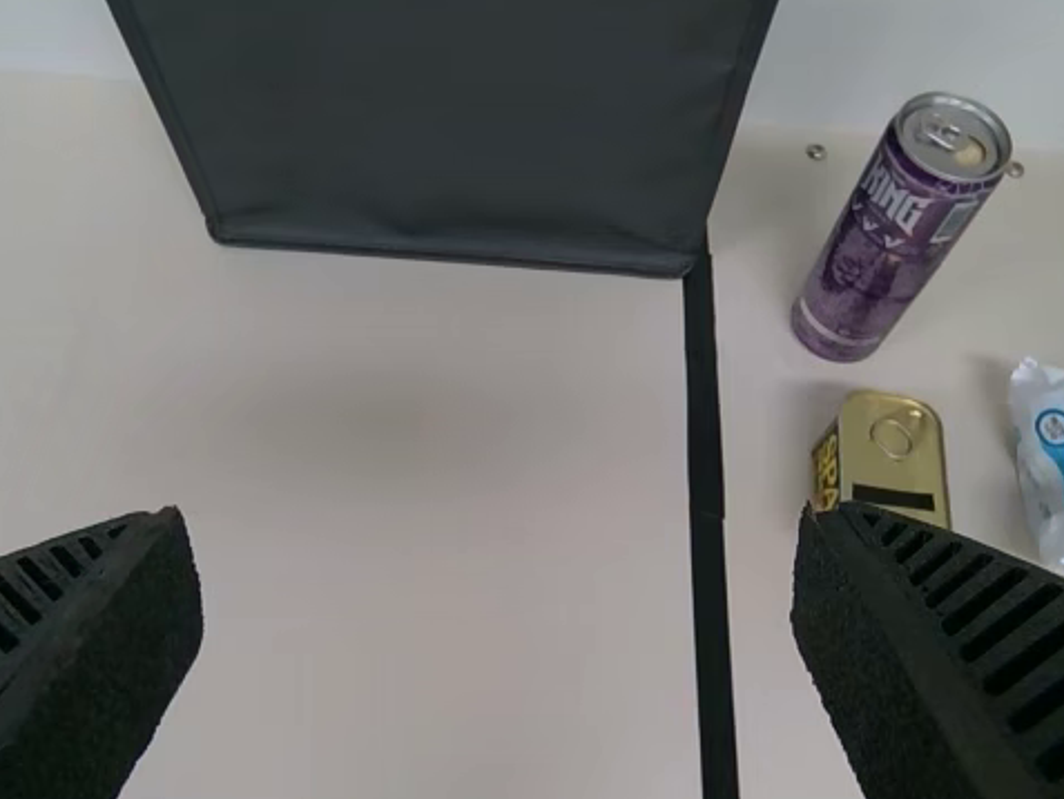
I'd like the real length of the purple can, please. Round it. Spell it out.
Sixteen centimetres.

width check, the purple can vs 3 centimetres: is it wider
Return a boolean.
True

Please report the distance between the lens and the purple can. Round it. Spell it out.
Thirty-nine centimetres.

